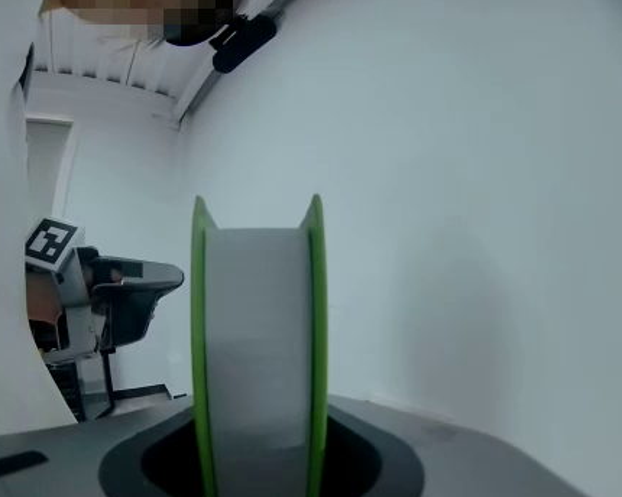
How far away does the spot at pixel (318, 135) sit from the point where this was shot?
~75.8 centimeters
I need the actual distance from the spot at pixel (373, 195) to the spot at pixel (164, 145), not the on-screen one.
~221.1 centimeters
Tell me if the spot at pixel (373, 195) is farther away than the spot at pixel (465, 269).
Yes
Could you estimate how far the spot at pixel (164, 145) is from the camera?
~183.4 centimeters
Checking: how far is the spot at pixel (103, 395) from my camera right now?
~104.8 centimeters
Check: the spot at pixel (148, 389) nearer than 60 centimeters to camera?
No
What depth does the camera see the spot at pixel (454, 263) at?
~45.1 centimeters
